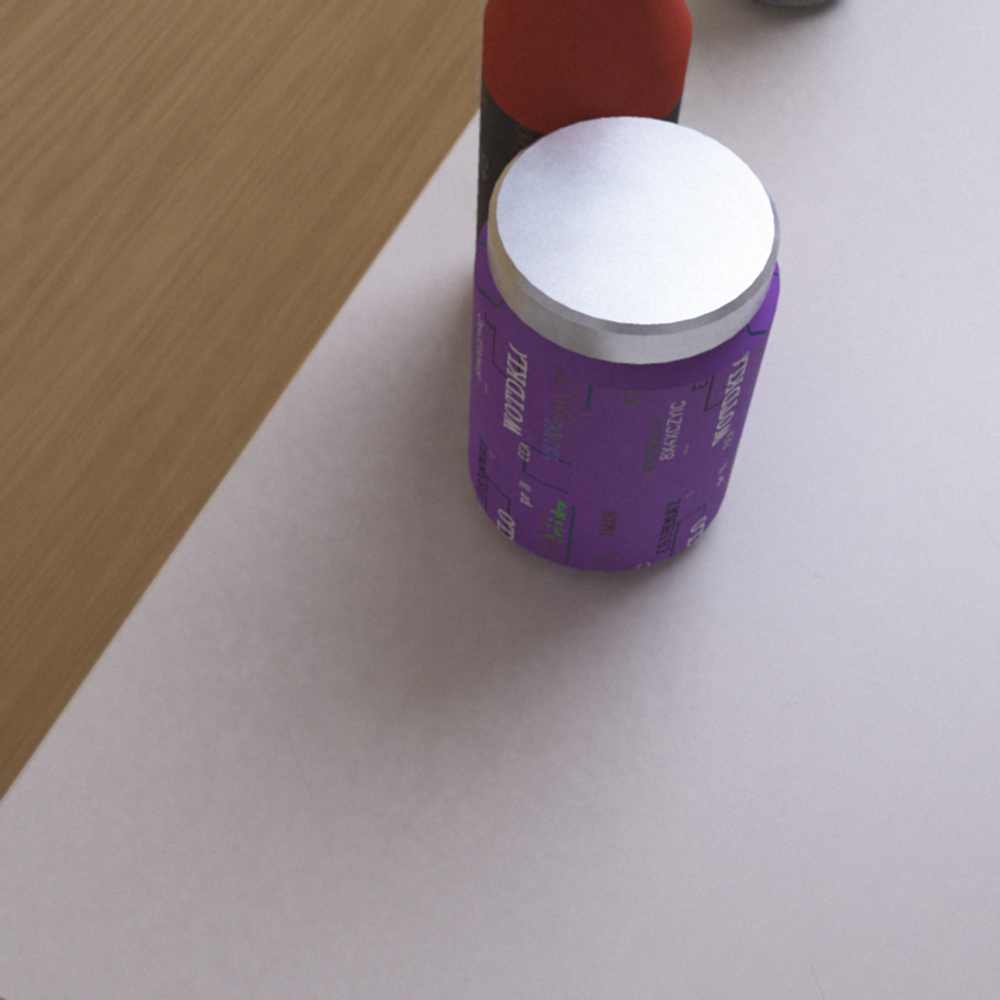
Let me check the distance from the surface at (922, 643) to the jar located at (617, 339).
A) 9.4 centimetres
B) 15.0 centimetres
Answer:
B) 15.0 centimetres
What's farther from the viewpoint: the surface at (261, 2) or the jar located at (617, 339)?
A) the surface at (261, 2)
B) the jar located at (617, 339)
Answer:
A) the surface at (261, 2)
Given the surface at (226, 43) and the surface at (675, 160), return the one closer to the camera.
A) the surface at (675, 160)
B) the surface at (226, 43)
Answer:
A) the surface at (675, 160)
depth from camera for the surface at (922, 643)
A) 169.3 centimetres
B) 318.8 centimetres
C) 89.9 centimetres
D) 47.8 centimetres
Answer:
D) 47.8 centimetres
Compute the depth of the surface at (655, 134) in camera coordinates.
A) 90.5 centimetres
B) 42.7 centimetres
Answer:
B) 42.7 centimetres
Let me know the depth of the surface at (569, 45).
A) 42.6 centimetres
B) 17.1 centimetres
C) 27.0 centimetres
Answer:
A) 42.6 centimetres
Where along the depth axis is the surface at (934, 884), counting from the camera?
A) 21.0 centimetres
B) 10.1 centimetres
C) 43.8 centimetres
Answer:
C) 43.8 centimetres
what's the real distance the surface at (569, 45) to the surface at (934, 884)
A) 12.7 centimetres
B) 24.3 centimetres
Answer:
B) 24.3 centimetres
